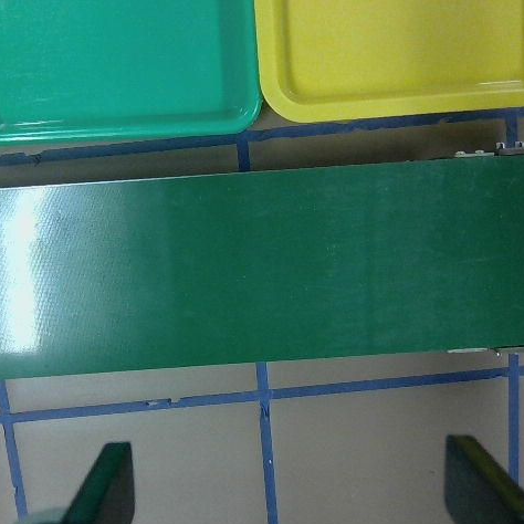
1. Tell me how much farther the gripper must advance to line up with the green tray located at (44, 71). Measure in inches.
11.6 in.
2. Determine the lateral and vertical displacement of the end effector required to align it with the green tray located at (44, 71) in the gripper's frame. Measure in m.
0.186 m left, then 0.198 m up.
